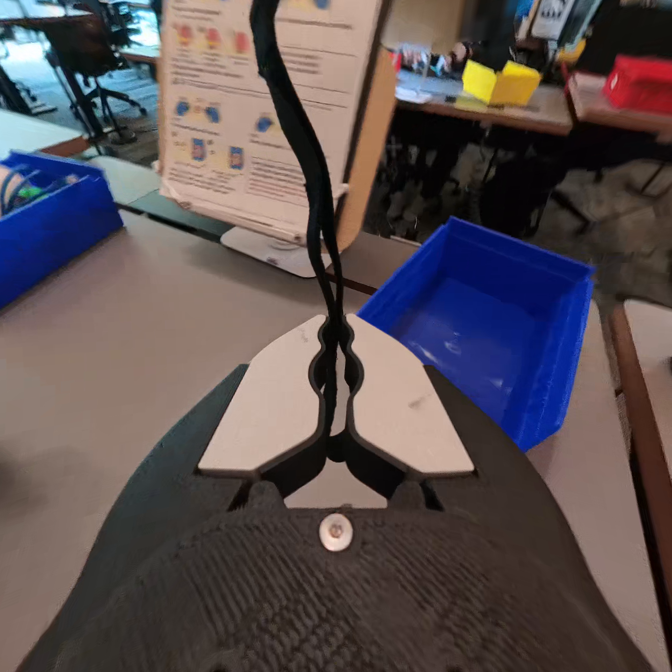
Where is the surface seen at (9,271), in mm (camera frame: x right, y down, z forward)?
(-483, -96, 418)

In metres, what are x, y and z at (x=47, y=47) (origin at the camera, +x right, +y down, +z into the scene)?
(-2.278, -2.278, 2.228)

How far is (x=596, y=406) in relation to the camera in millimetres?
367

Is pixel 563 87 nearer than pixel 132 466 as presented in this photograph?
No

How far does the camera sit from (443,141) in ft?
4.758

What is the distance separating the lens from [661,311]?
0.461m

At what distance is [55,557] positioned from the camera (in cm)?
25.2

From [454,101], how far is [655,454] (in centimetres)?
152.5

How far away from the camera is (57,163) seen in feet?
1.697

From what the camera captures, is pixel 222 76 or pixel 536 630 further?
pixel 222 76

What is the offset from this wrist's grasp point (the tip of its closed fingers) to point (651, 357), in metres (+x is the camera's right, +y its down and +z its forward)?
(0.447, 0.039, 0.255)

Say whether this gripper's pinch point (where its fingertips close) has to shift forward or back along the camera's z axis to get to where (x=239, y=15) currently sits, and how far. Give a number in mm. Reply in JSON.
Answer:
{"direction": "forward", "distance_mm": 198}

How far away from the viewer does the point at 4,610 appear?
0.230 m

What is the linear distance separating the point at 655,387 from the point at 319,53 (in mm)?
592

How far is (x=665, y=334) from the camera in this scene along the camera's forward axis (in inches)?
16.93

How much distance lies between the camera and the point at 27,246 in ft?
1.401

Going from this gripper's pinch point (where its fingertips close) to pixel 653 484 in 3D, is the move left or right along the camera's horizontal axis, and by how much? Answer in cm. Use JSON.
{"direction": "right", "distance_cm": 34.9}

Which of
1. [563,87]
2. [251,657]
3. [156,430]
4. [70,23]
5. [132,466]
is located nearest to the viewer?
[251,657]

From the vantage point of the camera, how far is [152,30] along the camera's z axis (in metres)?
3.978

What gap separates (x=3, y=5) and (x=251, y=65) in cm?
375.2

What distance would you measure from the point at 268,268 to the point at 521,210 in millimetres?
1808

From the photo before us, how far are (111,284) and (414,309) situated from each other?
500mm

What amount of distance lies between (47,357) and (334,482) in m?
0.411

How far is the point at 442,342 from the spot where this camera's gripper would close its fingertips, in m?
0.319

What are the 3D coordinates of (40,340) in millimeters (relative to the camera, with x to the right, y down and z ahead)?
(-412, 6, 392)

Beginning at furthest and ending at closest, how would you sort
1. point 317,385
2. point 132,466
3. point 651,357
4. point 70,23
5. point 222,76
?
point 70,23 → point 651,357 → point 222,76 → point 132,466 → point 317,385

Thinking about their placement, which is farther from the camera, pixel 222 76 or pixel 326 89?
pixel 222 76
